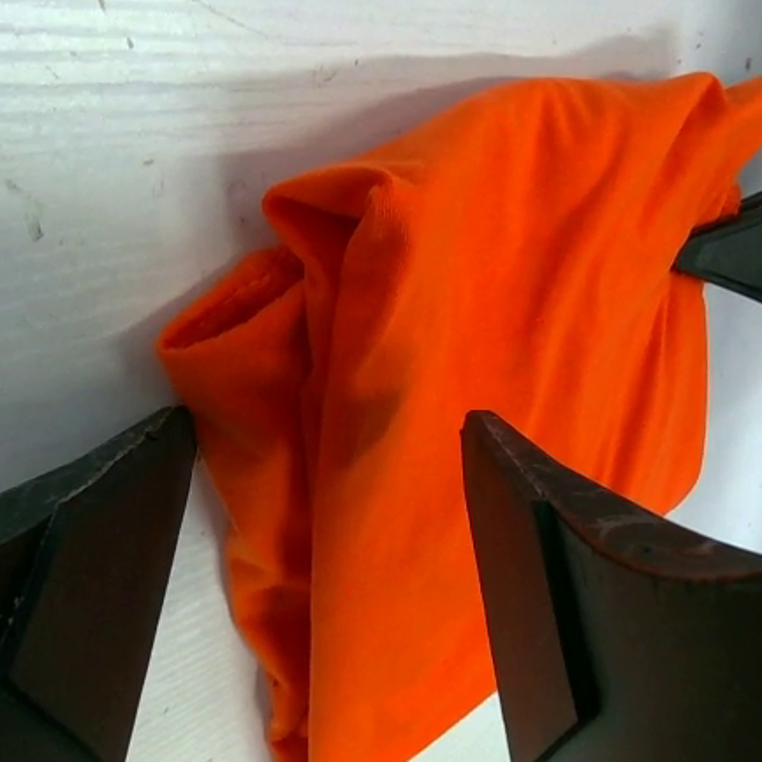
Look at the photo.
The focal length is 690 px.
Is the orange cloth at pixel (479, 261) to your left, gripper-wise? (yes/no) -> no
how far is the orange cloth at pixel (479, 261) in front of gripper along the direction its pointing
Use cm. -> about 4.8 centimeters
